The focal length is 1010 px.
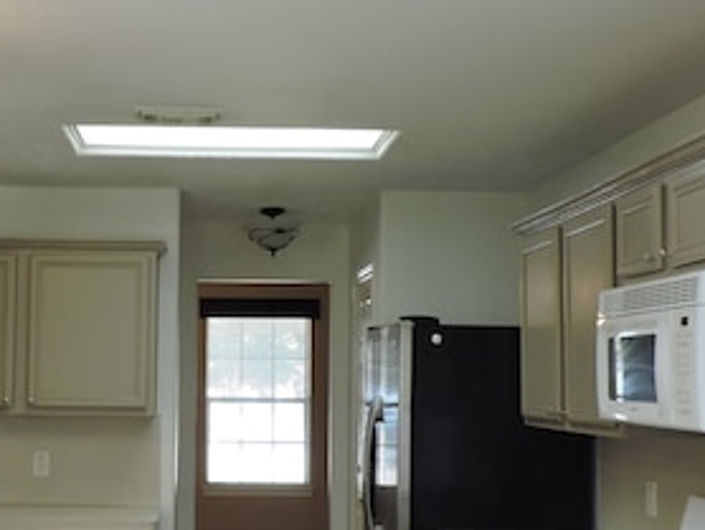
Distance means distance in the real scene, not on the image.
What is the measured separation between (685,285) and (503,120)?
1043mm

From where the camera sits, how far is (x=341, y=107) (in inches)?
133

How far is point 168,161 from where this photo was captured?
4.15m

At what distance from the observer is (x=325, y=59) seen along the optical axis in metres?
2.87

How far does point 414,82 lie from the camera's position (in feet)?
10.2

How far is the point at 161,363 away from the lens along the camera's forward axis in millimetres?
4623

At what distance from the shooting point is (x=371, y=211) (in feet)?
16.7

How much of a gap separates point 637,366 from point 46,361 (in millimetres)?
2608

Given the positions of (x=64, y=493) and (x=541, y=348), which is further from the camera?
(x=64, y=493)

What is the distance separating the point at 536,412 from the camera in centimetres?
392

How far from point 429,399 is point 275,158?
1.16 metres

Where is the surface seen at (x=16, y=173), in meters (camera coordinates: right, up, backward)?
(-1.50, 0.41, -4.36)

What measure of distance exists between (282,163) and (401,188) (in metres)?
0.74

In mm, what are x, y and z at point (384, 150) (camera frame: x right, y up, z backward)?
(112, 443, -4032)

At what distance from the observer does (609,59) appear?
296cm

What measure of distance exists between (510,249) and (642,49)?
210 cm

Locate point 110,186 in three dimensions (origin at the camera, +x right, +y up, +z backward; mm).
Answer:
(-1144, 372, -4667)

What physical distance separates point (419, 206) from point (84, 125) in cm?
183

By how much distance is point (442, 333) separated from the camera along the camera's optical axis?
4.11 metres

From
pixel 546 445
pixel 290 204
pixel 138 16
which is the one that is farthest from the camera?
pixel 290 204

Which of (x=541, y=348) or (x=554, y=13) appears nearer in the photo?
(x=554, y=13)

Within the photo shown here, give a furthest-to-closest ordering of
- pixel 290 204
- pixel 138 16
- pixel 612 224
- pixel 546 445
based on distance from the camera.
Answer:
pixel 290 204, pixel 546 445, pixel 612 224, pixel 138 16

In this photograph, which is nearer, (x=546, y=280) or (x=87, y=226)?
(x=546, y=280)
